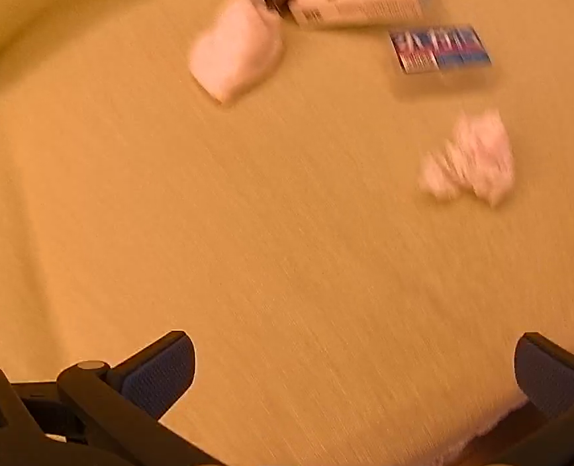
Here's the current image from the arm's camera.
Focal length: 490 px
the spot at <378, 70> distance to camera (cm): 40.1
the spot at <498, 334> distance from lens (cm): 30.1
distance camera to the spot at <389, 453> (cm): 28.8
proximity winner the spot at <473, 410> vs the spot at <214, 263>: spot at <473, 410>
